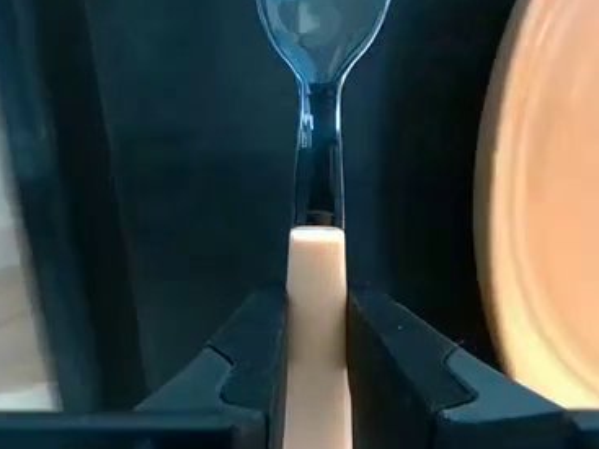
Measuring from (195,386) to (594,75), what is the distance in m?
0.161

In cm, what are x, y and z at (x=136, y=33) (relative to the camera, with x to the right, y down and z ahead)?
(-4.1, -4.8, 12.9)

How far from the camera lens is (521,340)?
0.156 m

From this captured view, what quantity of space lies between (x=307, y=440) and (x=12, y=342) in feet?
0.284

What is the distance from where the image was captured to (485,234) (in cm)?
13.4

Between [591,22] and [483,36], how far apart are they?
0.112ft

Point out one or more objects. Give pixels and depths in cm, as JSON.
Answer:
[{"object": "orange-handled fork", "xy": [315, 110], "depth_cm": 9.4}]

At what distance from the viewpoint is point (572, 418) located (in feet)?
0.130

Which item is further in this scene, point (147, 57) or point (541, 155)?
point (541, 155)

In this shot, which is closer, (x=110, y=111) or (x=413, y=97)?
(x=110, y=111)

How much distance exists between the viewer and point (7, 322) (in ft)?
0.447

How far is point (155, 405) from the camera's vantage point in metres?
0.057

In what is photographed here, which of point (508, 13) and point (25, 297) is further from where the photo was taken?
point (508, 13)

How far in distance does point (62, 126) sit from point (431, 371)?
9.4cm

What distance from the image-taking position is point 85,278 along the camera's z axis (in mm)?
122

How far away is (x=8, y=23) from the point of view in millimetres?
105

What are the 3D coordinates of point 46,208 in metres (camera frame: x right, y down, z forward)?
(-0.057, -0.004, 0.115)

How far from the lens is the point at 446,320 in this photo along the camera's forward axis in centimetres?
17.5
